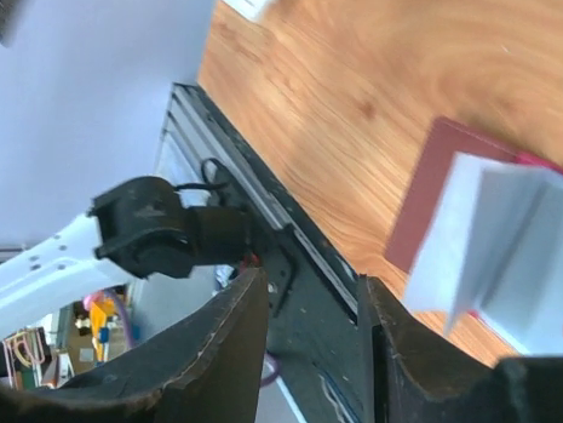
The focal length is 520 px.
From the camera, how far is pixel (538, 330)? 0.266m
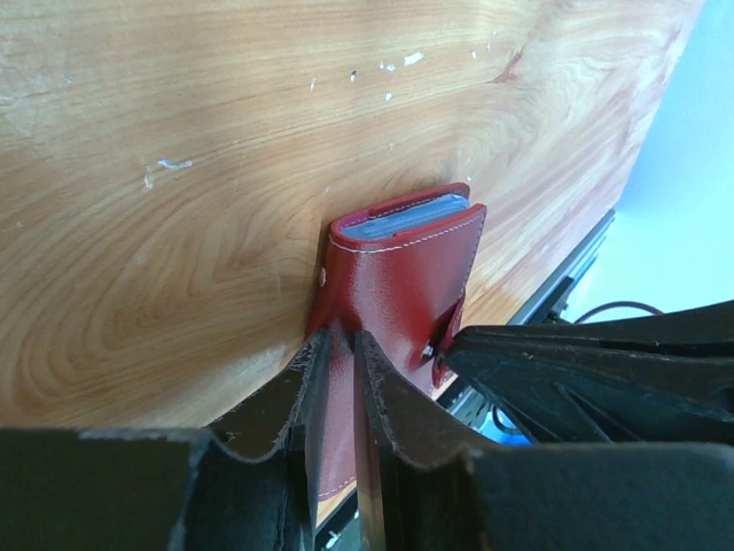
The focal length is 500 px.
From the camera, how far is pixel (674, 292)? 0.732m
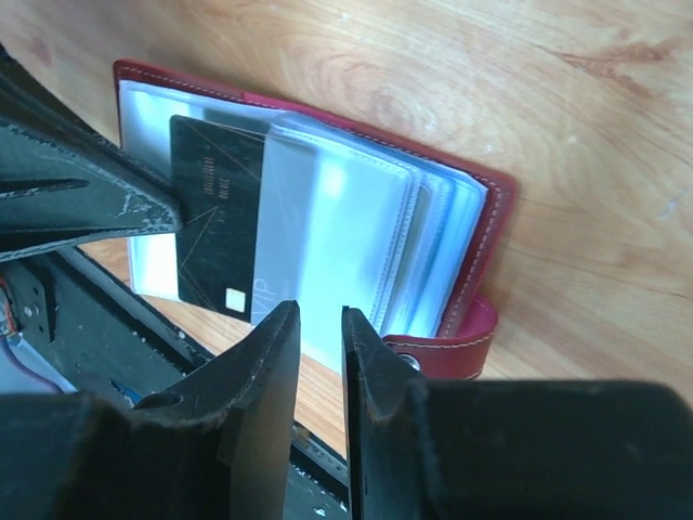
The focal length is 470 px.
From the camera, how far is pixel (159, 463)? 0.047m
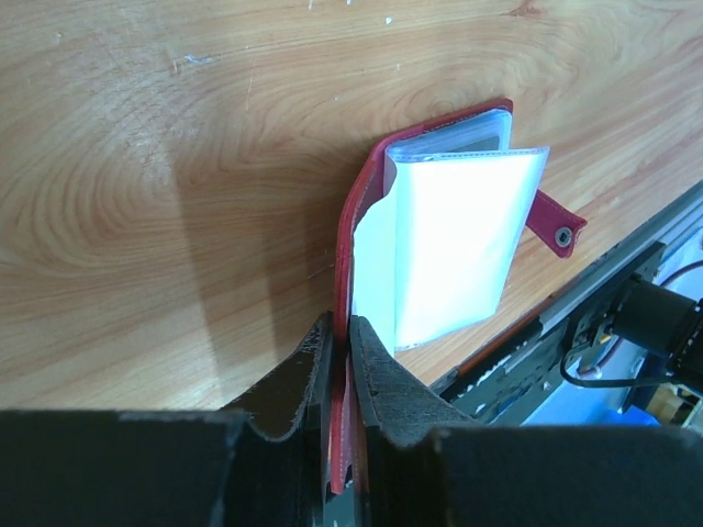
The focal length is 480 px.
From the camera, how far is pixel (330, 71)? 0.148m
